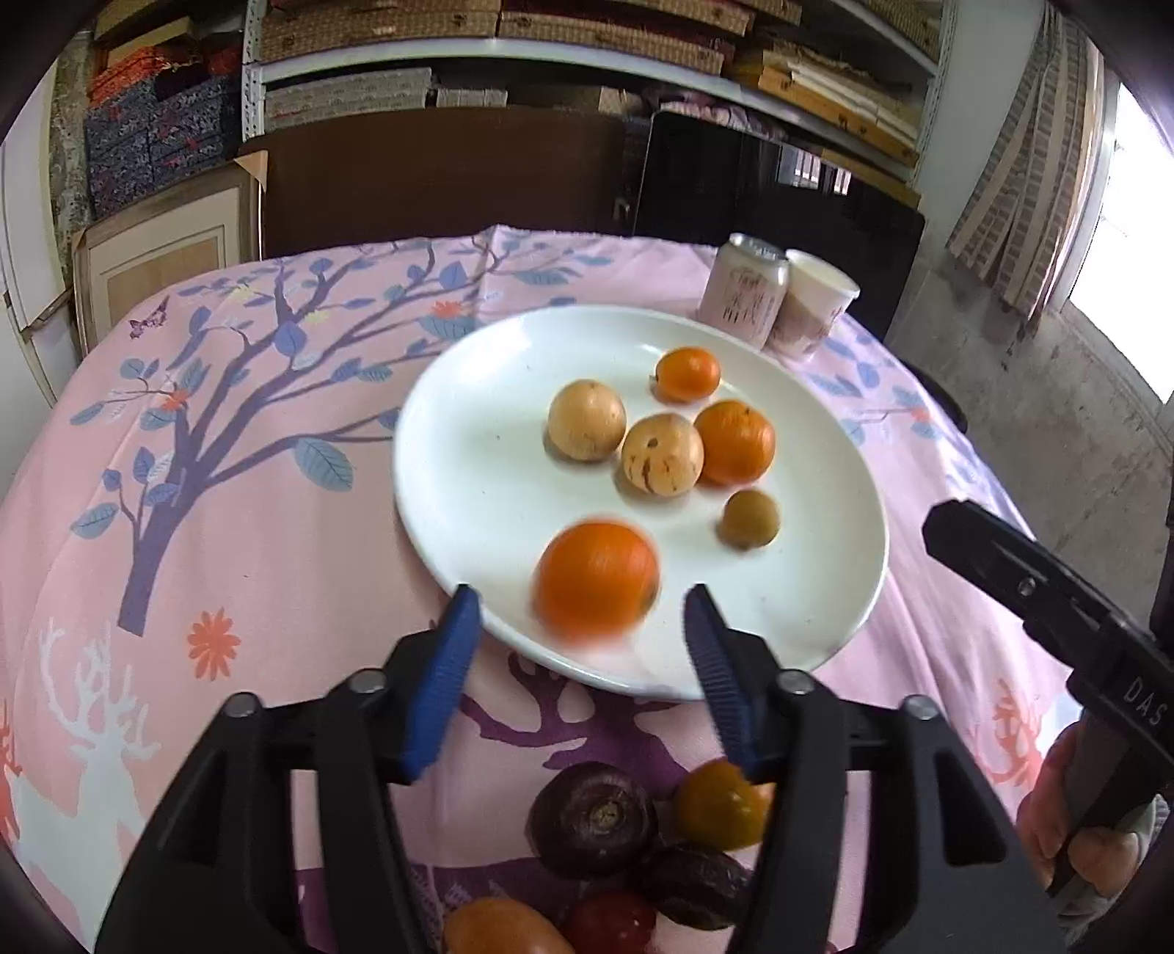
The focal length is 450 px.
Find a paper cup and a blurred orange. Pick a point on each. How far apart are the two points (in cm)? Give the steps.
Paper cup: pixel (814, 302), depth ≈ 31.8 cm
Blurred orange: pixel (596, 579), depth ≈ 14.3 cm
Gap in the image plane ≈ 26.2 cm
Depth gap = 31.8 - 14.3 = 17.5 cm
Total distance = √(gap in the image plane² + depth gap²) = √(26.2² + 17.5²) = 31.5 cm
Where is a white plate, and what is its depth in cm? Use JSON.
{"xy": [455, 470], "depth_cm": 21.0}
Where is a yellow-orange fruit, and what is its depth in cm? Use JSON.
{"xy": [720, 803], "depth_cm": 11.1}
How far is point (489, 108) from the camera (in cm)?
70.8
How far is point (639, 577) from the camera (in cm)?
14.6
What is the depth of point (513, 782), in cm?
13.4
